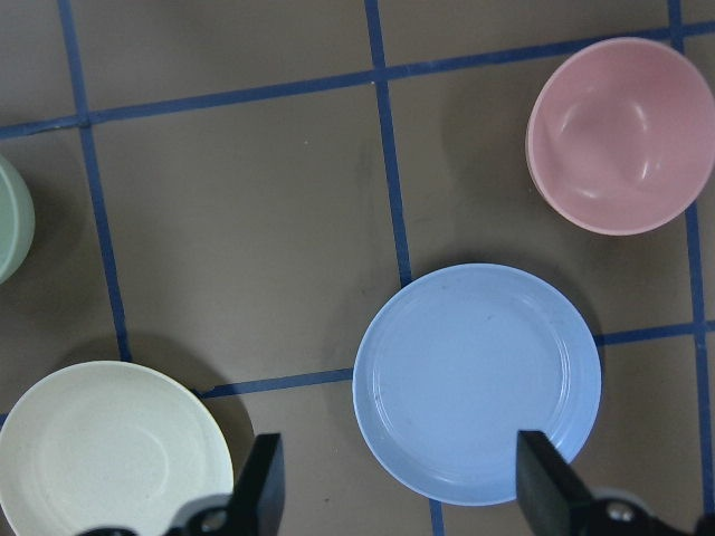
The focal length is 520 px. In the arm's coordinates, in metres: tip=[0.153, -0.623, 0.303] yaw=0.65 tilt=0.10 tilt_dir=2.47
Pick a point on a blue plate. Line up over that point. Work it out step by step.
Blue plate: pixel (478, 383)
Where the gripper would land: (383, 336)
Error right in the picture ~ 0.085 m
Error up in the picture ~ -0.046 m
Picture right, in the arm's axes = (cos(yaw), sin(yaw)) = (cos(0.65), sin(0.65)) = (0.796, 0.605)
Picture up, in the arm's axes = (-sin(yaw), cos(yaw)) = (-0.605, 0.796)
Move = error right * picture right + error up * picture up = 0.085 * (0.796, 0.605) + (-0.046) * (-0.605, 0.796) = (0.095, 0.015) m
Goal = tip + move = (0.153, -0.623) + (0.095, 0.015) = (0.248, -0.608) m
Length of the move = sqrt(0.095**2 + 0.015**2) = 0.096 m
Lined up before the move (within 0.02 m)? 0.096 >= 0.02, so no
